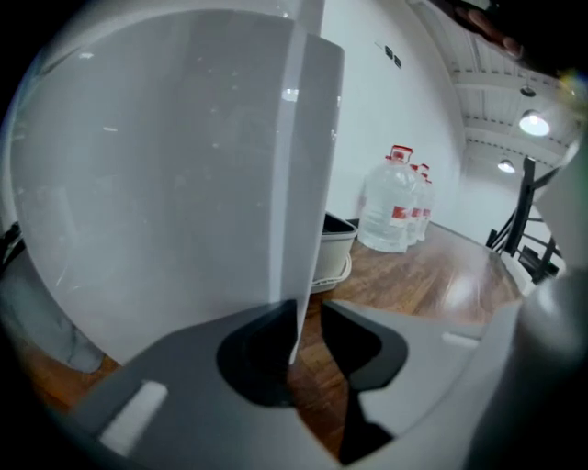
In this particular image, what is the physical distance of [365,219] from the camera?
70.5cm

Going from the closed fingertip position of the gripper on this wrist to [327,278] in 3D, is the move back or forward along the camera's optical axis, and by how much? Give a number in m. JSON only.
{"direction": "forward", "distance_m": 0.233}

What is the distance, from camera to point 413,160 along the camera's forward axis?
89.9 cm

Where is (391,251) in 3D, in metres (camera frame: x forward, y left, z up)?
(0.628, -0.485, -0.091)

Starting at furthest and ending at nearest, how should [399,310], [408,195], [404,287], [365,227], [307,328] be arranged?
[365,227] → [408,195] → [404,287] → [399,310] → [307,328]

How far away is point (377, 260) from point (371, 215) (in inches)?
9.67

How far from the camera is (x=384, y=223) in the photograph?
2.028ft

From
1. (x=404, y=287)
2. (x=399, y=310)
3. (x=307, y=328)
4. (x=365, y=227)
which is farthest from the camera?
(x=365, y=227)

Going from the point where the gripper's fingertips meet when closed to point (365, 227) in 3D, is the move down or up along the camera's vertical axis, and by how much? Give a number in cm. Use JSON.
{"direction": "up", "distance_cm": 9.2}

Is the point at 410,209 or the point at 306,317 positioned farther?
the point at 410,209

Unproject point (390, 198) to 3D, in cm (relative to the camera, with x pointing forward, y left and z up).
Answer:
(58.1, -44.4, 17.2)

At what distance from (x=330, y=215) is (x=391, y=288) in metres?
0.328

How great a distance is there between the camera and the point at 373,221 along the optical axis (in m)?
0.659

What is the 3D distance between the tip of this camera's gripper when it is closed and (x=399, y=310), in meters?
0.383

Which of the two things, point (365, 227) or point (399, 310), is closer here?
point (399, 310)

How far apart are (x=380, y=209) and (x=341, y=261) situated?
455 millimetres

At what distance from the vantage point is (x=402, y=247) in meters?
0.633

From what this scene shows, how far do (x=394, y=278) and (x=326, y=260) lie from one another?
33.2cm

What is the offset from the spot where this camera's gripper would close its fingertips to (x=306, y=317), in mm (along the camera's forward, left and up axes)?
(182, -13, -140)

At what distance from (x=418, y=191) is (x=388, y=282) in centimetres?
56.9

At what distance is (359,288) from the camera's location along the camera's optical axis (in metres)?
0.391

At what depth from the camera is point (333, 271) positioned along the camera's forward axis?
34.5cm

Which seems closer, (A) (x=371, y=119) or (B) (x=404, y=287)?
(B) (x=404, y=287)

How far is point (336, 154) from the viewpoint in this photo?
1.879ft

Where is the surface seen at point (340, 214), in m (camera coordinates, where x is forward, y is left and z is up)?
(0.725, -0.232, 0.109)

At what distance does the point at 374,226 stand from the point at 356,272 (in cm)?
31.9

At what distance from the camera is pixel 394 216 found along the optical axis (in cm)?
58.1
